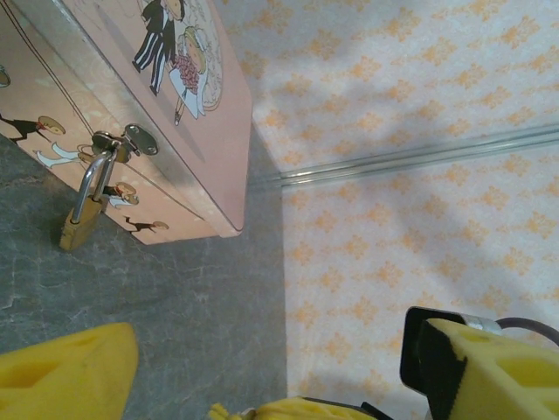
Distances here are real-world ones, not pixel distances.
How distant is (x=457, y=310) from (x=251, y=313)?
0.423 meters

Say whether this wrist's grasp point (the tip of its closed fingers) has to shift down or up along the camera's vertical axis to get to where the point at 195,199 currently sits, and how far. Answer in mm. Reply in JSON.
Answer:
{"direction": "up", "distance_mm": 42}

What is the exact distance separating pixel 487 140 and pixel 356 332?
1.698ft

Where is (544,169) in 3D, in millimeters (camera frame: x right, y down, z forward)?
(579, -89, 731)

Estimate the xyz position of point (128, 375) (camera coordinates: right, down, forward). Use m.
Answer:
(-0.038, 0.043, 0.089)

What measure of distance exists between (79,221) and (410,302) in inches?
25.89

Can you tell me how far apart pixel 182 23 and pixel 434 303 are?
670mm

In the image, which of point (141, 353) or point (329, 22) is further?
point (329, 22)

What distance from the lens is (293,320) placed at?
2.455 feet

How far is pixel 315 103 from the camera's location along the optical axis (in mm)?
680

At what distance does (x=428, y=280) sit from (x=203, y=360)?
0.523 meters

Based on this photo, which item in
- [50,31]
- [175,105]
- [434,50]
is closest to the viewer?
[50,31]

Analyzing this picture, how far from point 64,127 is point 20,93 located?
23 millimetres

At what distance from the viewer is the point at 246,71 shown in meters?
0.602

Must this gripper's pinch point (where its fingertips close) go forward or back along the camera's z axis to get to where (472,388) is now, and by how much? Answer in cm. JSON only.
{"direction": "back", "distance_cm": 2.4}

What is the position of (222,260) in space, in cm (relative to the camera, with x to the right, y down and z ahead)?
(-6.8, 6.3, 44.0)

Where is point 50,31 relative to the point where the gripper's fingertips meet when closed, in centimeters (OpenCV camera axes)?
(-8.9, -10.5, 3.9)

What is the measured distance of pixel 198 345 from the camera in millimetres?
352

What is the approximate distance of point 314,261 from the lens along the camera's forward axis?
2.610 feet

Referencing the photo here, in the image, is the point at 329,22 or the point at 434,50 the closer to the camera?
the point at 329,22

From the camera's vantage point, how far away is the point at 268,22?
1.716ft

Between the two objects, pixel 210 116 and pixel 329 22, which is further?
pixel 329 22

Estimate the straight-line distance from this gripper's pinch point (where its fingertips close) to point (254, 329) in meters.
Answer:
0.446

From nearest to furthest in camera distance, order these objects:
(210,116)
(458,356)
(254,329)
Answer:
(458,356)
(210,116)
(254,329)

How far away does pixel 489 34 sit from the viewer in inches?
21.77

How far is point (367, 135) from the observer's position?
0.766m

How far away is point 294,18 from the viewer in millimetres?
520
